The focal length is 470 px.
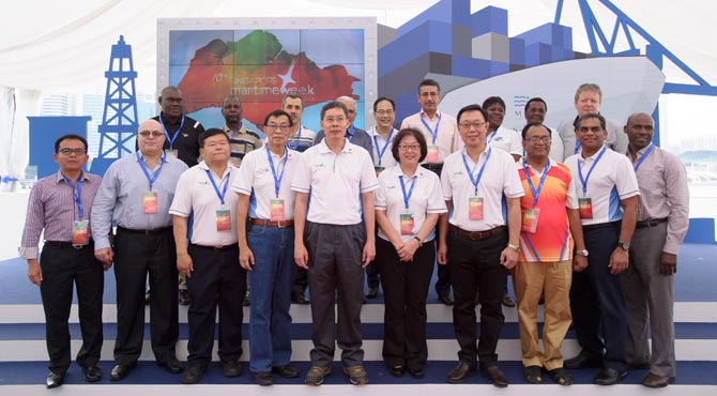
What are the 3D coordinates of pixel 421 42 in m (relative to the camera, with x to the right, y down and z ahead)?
(0.74, -1.83, 5.49)

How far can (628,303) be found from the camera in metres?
2.86

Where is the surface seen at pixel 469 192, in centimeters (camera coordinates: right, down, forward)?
(63, -3, 266)

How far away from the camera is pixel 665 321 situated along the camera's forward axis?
2.67m

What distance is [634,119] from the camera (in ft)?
9.11

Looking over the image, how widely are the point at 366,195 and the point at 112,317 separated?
7.13 ft

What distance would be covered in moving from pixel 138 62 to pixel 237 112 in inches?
204

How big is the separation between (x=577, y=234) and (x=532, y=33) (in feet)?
13.1

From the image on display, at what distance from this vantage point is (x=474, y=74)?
5.62 metres

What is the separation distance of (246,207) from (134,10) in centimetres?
545

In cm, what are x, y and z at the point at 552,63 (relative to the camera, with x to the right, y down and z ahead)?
(240, -166, 577)

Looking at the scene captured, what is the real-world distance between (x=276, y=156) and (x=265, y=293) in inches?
31.3

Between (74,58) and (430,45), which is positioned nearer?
(430,45)

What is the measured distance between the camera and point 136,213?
2764 millimetres

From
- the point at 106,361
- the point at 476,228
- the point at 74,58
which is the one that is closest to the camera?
the point at 476,228

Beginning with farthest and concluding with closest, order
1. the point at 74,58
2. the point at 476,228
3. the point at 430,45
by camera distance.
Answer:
the point at 74,58, the point at 430,45, the point at 476,228

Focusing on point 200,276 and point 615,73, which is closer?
point 200,276

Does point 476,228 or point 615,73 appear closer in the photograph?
point 476,228

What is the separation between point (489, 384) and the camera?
2641 mm

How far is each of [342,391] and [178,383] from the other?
964 millimetres

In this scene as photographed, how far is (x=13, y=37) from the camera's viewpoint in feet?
20.3

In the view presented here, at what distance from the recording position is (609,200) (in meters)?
2.72

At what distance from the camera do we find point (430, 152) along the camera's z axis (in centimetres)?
329
